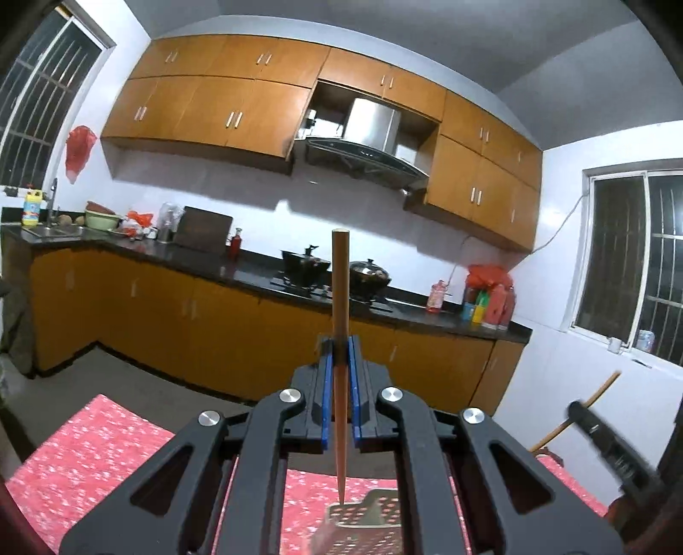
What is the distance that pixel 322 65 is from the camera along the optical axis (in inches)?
53.34

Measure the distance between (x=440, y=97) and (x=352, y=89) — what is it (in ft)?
2.17

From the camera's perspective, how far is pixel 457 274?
2.08 m

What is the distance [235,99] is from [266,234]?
98.8 cm

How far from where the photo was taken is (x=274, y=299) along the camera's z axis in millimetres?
1317

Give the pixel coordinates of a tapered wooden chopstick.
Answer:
[341,308]

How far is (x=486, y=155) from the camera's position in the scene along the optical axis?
5.290ft

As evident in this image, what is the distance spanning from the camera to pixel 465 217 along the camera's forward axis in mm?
1646

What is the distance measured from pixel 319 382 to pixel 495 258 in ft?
8.24

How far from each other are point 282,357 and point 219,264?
674 millimetres

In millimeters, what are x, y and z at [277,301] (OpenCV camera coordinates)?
(-325, 124, 1320)

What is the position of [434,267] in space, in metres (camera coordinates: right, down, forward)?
(0.760, -0.077, 2.040)

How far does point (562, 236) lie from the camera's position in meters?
1.47

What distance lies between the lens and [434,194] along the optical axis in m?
1.59

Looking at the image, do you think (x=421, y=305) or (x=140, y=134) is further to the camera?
(x=421, y=305)

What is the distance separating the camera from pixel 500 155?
163.1 centimetres

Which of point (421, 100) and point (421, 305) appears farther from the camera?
point (421, 305)

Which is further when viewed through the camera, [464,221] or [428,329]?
[464,221]
